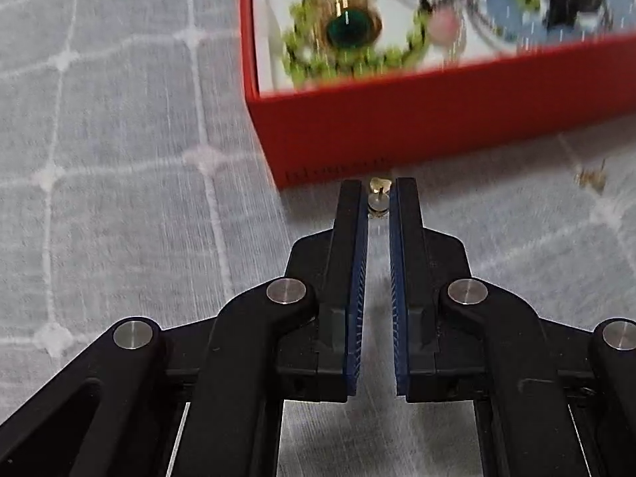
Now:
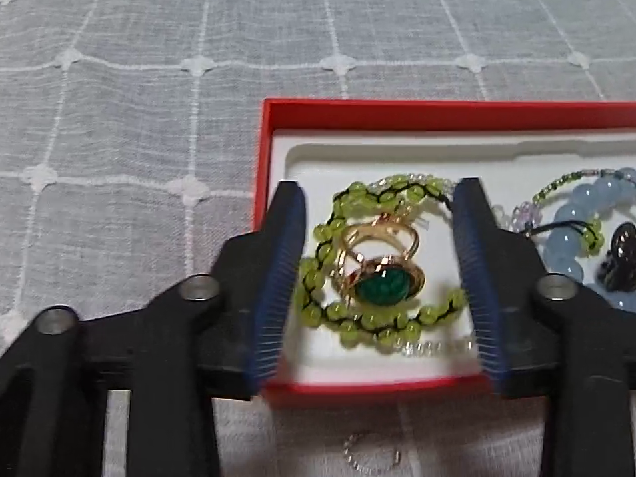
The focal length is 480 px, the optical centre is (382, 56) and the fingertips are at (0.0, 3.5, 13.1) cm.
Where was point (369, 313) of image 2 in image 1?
[343, 54]
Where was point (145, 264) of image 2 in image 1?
[160, 96]
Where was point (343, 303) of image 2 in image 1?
[320, 54]
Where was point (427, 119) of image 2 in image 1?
out of view
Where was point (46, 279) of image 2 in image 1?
[76, 132]
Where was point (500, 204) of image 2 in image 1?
out of view
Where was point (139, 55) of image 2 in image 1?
out of view
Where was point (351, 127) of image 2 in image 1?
out of view
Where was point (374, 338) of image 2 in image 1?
[349, 73]
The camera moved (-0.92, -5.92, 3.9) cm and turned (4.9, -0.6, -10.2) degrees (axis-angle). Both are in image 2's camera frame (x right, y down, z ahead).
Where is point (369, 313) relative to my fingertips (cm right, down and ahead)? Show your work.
Match in image 1: (343, 54)
Lens distortion: too large to triangulate
Depth by eye ≈ 11.9 cm
Right of the camera ≈ -0.3 cm
Down from the camera ≈ 7.1 cm
Offset = (right, down, depth) − fingertips = (-0.3, 7.1, 11.9) − (0.0, 3.5, 13.1) = (-0.3, 3.6, -1.2) cm
Would closing now pinch that exact spot? no
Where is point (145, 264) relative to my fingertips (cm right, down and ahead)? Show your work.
Match in image 1: (160, 96)
Lens distortion: too large to triangulate
Depth by eye ≈ 14.9 cm
Right of the camera ≈ -8.7 cm
Down from the camera ≈ 7.6 cm
Offset = (right, down, depth) − fingertips = (-8.7, 7.6, 14.9) − (0.0, 3.5, 13.1) = (-8.7, 4.1, 1.8) cm
Would closing now pinch that exact spot? no
